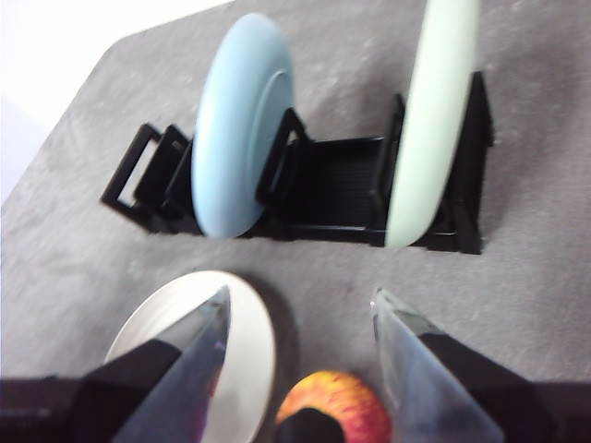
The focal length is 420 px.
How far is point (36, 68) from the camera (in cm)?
87.7
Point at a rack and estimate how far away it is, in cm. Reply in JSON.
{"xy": [337, 189], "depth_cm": 42.5}
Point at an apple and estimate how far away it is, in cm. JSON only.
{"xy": [335, 406], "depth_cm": 25.9}
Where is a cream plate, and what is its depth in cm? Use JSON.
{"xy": [249, 360], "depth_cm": 37.0}
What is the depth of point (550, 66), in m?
0.385
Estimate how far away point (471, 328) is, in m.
0.306
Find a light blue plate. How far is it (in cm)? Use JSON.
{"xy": [239, 125], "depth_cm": 29.7}
